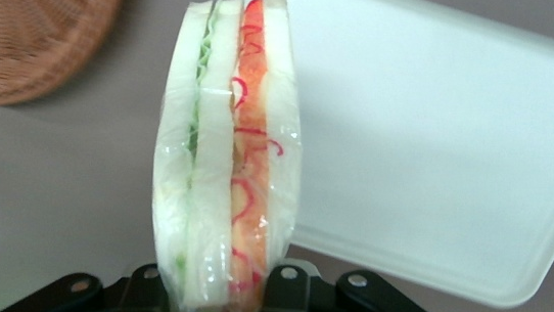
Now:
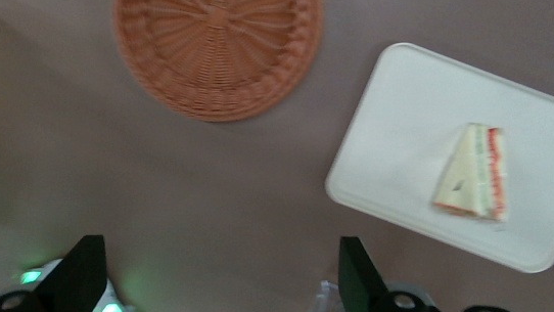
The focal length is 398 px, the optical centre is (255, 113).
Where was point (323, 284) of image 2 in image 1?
out of view
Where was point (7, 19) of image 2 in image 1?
out of view
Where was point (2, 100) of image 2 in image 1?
out of view
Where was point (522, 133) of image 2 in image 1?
[476, 94]
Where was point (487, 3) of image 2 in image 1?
out of view
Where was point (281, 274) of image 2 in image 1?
out of view
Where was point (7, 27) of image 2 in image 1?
out of view
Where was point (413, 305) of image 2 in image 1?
on the gripper
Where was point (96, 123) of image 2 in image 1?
out of view
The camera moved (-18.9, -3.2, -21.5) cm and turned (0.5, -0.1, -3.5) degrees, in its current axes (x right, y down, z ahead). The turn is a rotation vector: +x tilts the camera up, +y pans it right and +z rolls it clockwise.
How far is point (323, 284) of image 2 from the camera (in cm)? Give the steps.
Match in image 1: out of view, so can't triangulate
Depth ≈ 67.2 cm
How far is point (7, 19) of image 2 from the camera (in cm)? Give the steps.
Match in image 1: out of view, so can't triangulate
Depth ≈ 63.3 cm
